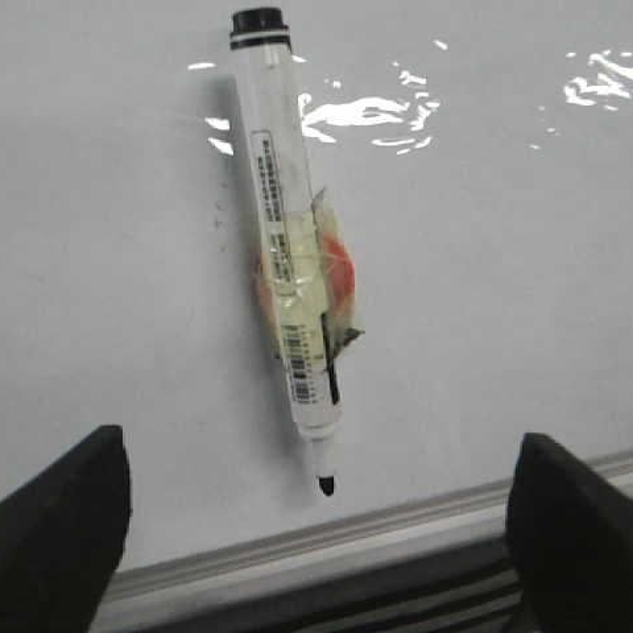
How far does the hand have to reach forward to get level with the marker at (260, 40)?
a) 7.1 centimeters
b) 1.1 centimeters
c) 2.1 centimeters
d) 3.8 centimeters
a) 7.1 centimeters

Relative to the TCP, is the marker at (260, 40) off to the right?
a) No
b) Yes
a) No

